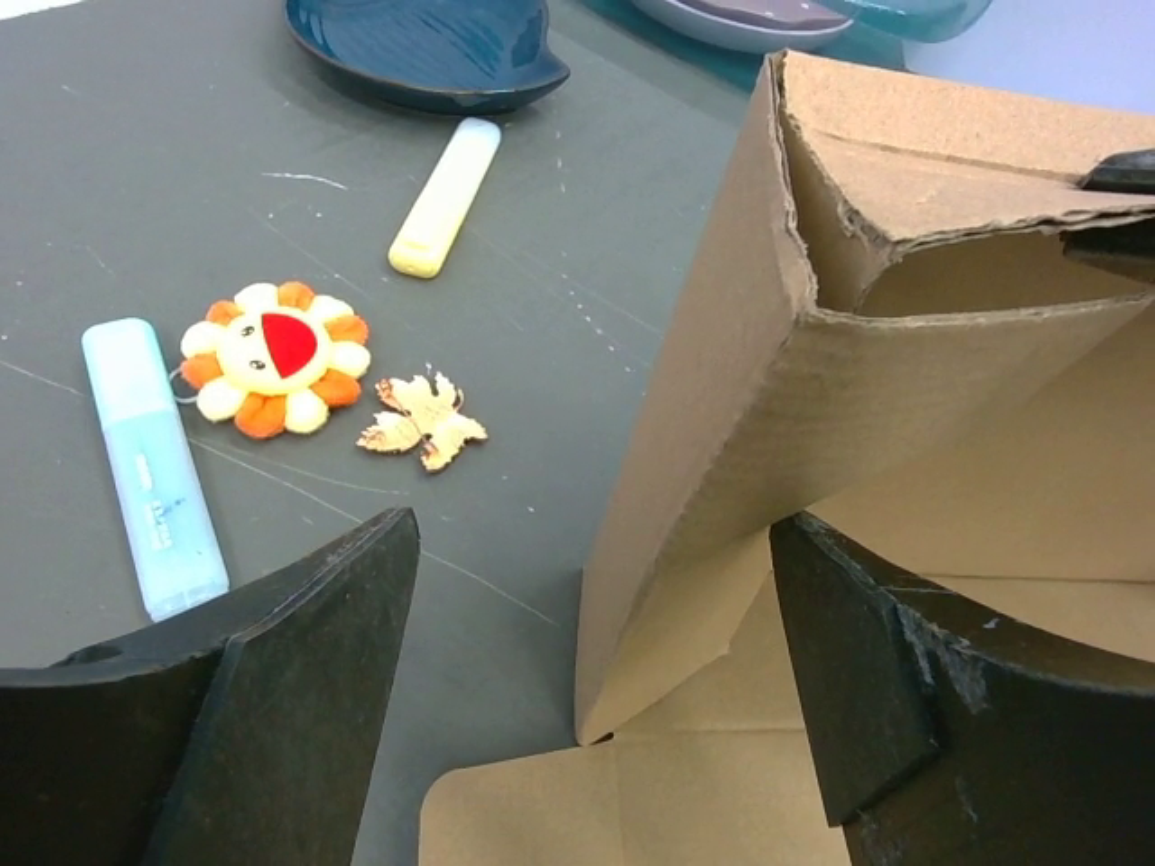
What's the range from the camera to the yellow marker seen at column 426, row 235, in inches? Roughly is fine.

13 inches

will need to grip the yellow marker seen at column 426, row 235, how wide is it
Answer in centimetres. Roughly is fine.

2 centimetres

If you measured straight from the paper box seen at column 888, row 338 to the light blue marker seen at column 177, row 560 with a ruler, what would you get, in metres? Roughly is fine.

0.21 metres

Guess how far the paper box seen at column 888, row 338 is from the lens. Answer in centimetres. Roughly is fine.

9 centimetres

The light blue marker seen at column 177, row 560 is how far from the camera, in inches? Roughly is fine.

9 inches

